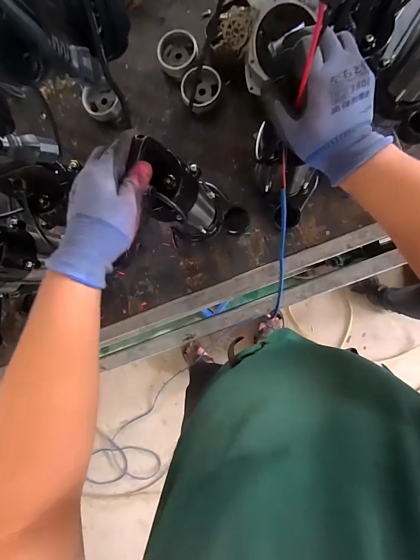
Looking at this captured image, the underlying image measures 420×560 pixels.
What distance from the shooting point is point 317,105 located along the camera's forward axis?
29.4cm

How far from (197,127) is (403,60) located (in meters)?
0.400

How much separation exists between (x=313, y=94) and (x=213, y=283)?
0.409 m

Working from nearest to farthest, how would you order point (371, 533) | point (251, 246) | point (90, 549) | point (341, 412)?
point (371, 533), point (341, 412), point (251, 246), point (90, 549)

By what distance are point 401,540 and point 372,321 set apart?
1285 mm

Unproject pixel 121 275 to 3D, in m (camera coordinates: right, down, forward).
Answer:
(-0.209, -0.011, 0.672)

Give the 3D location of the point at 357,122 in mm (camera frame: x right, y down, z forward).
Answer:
(159, -170, 308)

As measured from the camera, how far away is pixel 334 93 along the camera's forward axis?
28.5 centimetres

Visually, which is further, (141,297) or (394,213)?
(141,297)

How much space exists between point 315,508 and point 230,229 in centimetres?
44.3

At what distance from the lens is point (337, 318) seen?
134.4 centimetres

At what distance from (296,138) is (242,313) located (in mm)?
385

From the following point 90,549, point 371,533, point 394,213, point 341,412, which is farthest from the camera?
point 90,549

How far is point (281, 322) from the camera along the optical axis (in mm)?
1367

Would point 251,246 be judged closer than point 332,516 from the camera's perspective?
No

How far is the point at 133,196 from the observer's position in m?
0.315

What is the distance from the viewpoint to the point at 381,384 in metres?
0.313

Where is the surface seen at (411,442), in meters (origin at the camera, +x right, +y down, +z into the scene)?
(0.163, 0.132, 0.232)

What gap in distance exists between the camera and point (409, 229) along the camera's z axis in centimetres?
29.0

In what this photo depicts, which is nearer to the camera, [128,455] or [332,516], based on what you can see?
[332,516]

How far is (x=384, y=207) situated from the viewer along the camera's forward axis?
304 mm

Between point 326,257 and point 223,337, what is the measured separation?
91.2 centimetres

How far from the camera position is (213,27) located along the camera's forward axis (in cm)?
59.6
